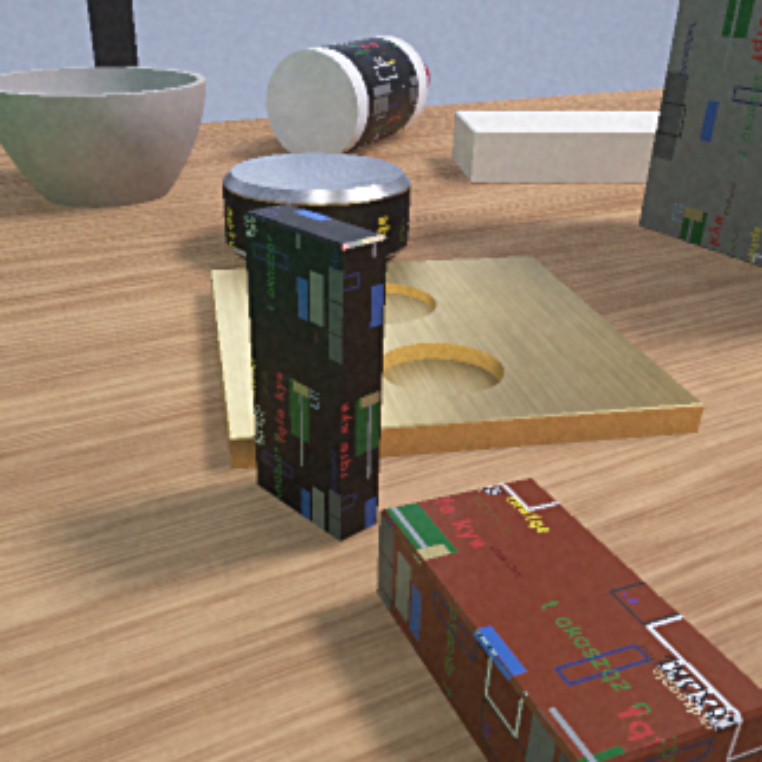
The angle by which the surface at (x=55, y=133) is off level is 74°.
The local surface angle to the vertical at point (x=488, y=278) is 90°.
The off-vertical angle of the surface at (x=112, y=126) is 14°.
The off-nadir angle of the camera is 65°.
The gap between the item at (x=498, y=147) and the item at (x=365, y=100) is 44 mm.
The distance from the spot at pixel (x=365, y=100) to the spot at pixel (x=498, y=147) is 96 mm.
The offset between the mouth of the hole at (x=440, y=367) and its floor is 6 mm.
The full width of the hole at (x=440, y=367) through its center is 39 mm.
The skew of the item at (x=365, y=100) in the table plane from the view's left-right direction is 66°.
